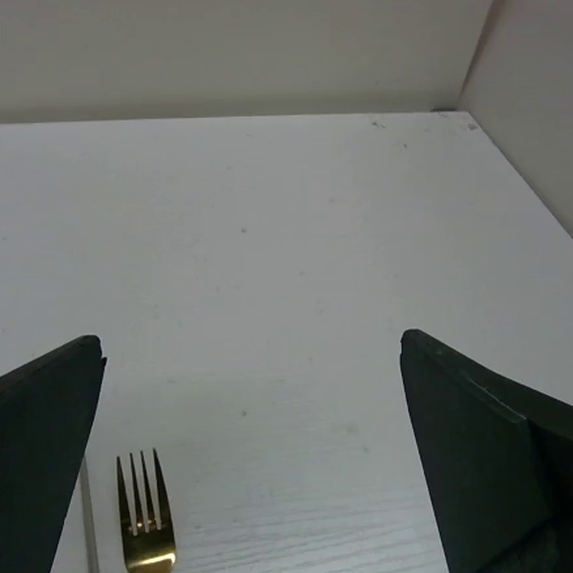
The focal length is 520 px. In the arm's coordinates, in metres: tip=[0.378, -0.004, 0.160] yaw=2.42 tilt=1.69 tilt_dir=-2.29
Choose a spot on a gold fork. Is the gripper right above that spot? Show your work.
Gold fork: pixel (149, 548)
Going straight down, the gripper lands at: (245, 532)
Gap right in the picture: about -0.044 m
Gap up in the picture: about -0.008 m
Picture right, in the arm's axes = (cos(yaw), sin(yaw)) = (cos(2.42), sin(2.42)) = (-0.751, 0.661)
Picture up, in the arm's axes = (-sin(yaw), cos(yaw)) = (-0.661, -0.751)
Move = gap right * picture right + gap up * picture up = -0.044 * (-0.751, 0.661) + (-0.008) * (-0.661, -0.751) = (0.038, -0.023) m
Goal = tip + move = (0.378, -0.004) + (0.038, -0.023) = (0.416, -0.027) m
Length of the move = sqrt(0.038^2 + (-0.023)^2) = 0.044 m
Lined up (within 0.02 m)? 0.044 >= 0.02, so no
